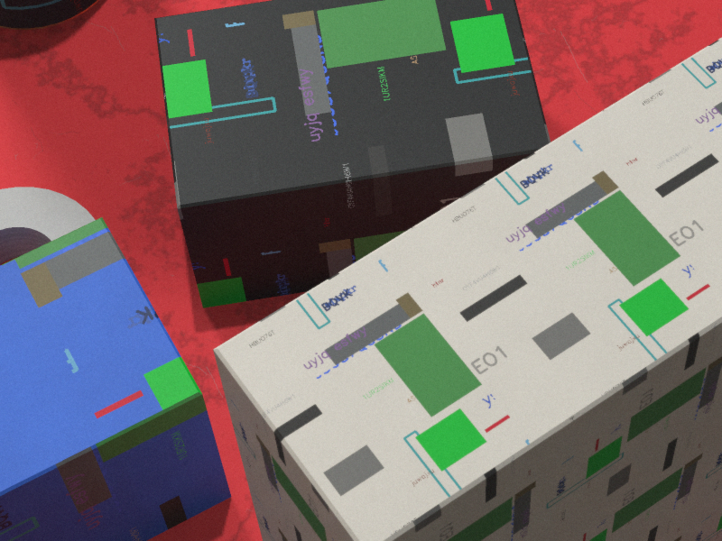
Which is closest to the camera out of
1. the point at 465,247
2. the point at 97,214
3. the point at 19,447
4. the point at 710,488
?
the point at 465,247

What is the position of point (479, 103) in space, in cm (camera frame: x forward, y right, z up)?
(59.0, 3.8, 5.4)

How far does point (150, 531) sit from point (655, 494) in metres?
0.188

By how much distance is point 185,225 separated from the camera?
586 mm

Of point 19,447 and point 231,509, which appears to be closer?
point 19,447

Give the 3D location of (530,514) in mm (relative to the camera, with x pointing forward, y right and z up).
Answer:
(417, 38, -55)

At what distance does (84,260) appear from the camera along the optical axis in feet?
1.824

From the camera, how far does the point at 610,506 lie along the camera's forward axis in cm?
44.9

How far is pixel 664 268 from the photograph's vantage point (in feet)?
1.328

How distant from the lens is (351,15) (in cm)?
61.1

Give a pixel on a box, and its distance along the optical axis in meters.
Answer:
[334, 129], 0.588 meters

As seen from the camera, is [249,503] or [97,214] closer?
[249,503]

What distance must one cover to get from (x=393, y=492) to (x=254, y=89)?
0.244 m

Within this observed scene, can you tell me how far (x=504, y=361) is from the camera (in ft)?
1.296

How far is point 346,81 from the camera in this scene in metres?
0.597

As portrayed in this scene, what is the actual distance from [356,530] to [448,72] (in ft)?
0.823

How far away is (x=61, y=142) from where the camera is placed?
0.671 metres

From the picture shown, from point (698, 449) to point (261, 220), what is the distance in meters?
0.186
